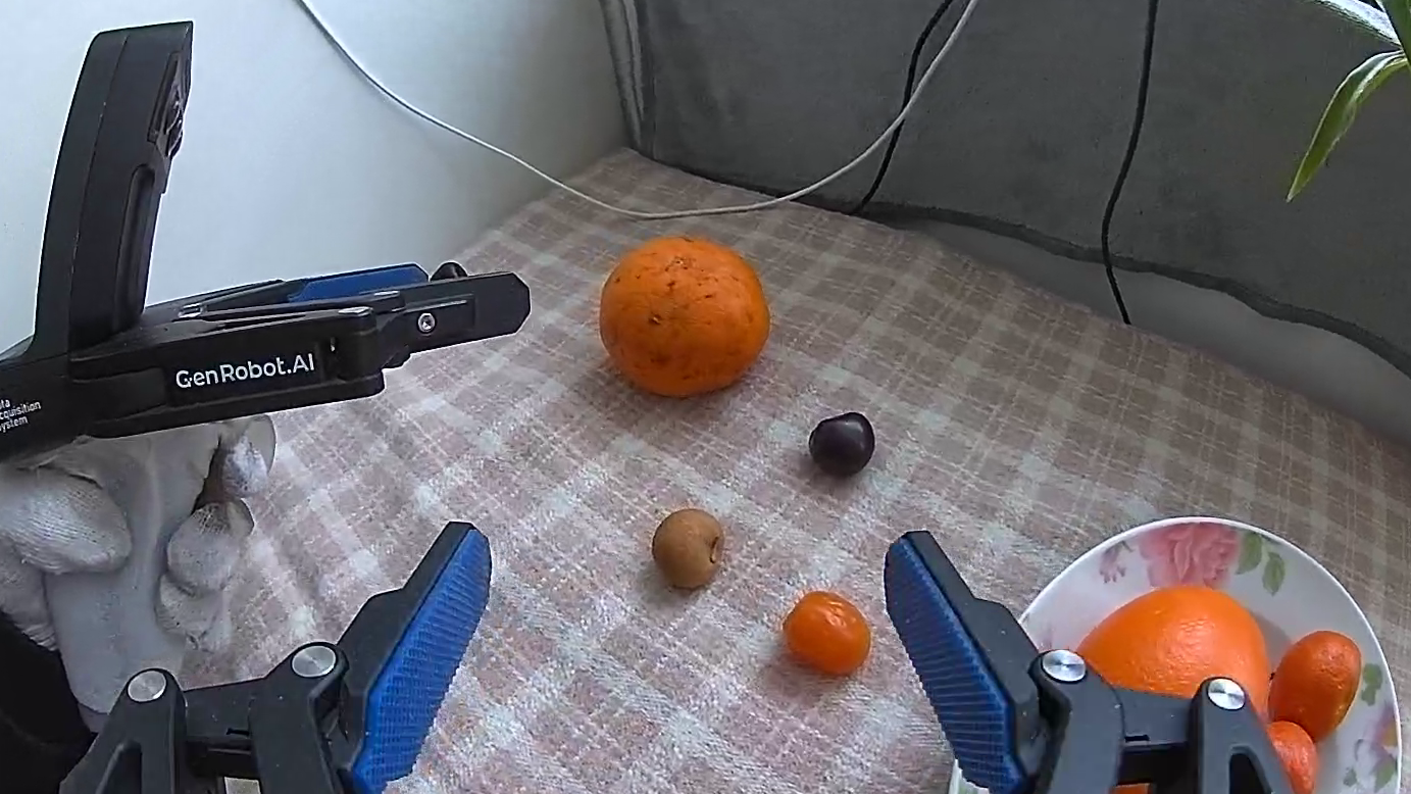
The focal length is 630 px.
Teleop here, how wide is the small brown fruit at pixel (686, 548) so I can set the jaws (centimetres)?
2.3 cm
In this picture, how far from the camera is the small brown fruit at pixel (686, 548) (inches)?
Close to 8.0 in.
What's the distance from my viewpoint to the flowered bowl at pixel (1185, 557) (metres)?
0.152 m, roughly.
